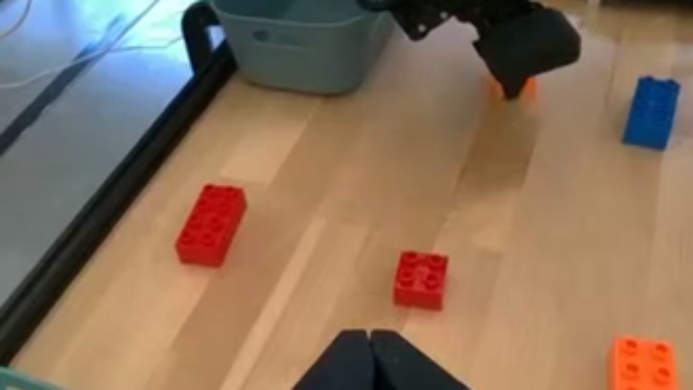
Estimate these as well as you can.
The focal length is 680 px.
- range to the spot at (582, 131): 56.6 cm
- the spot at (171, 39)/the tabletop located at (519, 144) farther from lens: the spot at (171, 39)
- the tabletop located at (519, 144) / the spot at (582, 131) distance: 5.2 cm
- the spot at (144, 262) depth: 49.9 cm
